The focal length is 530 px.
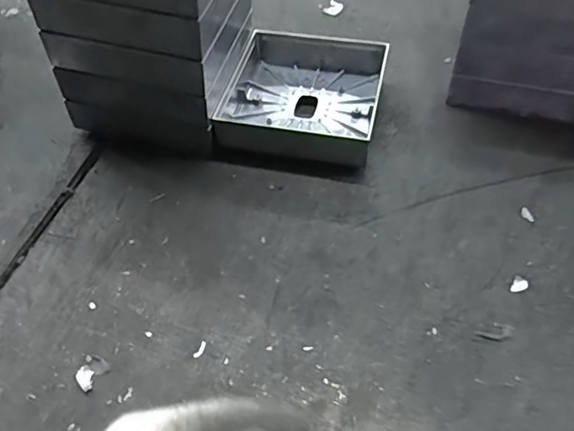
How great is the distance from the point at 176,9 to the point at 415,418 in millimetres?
306

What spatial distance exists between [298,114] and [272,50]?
0.095 meters

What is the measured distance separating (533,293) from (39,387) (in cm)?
34.2

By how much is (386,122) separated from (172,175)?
20.2 cm

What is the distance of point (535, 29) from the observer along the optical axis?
42.6 cm

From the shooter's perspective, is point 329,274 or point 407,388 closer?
point 407,388

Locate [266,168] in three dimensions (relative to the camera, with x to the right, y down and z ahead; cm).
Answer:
(-1.8, -4.1, 46.4)

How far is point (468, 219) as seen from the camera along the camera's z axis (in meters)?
0.419

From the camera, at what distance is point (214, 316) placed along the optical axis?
0.376 meters

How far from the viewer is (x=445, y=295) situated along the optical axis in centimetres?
37.6

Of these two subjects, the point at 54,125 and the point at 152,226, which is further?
the point at 54,125

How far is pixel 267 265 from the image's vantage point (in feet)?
1.310

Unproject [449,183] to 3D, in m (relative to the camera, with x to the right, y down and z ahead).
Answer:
(0.135, -0.027, 0.441)

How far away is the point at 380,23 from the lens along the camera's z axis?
591mm

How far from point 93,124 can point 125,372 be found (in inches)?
9.07

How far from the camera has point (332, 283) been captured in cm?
38.8

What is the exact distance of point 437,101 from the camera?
0.506 m

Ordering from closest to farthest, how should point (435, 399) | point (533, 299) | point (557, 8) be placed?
1. point (435, 399)
2. point (533, 299)
3. point (557, 8)

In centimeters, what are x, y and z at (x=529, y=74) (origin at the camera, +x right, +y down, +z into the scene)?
(20.9, -12.2, 45.9)

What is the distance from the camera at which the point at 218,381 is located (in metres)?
0.347

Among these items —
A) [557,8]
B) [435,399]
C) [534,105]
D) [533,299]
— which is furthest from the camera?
[534,105]

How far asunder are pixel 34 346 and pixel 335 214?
9.44 inches

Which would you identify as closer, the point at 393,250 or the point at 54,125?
the point at 393,250
